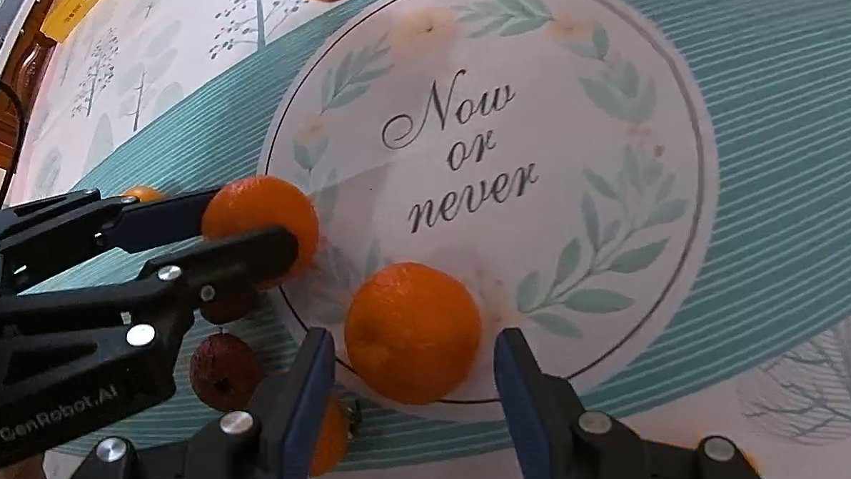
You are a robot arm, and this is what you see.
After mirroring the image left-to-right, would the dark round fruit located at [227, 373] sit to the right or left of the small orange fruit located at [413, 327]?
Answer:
Right.
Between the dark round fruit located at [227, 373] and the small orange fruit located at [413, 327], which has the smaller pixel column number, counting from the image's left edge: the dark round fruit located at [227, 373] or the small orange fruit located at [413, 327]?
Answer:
The dark round fruit.
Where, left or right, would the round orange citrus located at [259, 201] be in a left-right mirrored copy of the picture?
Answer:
Right.
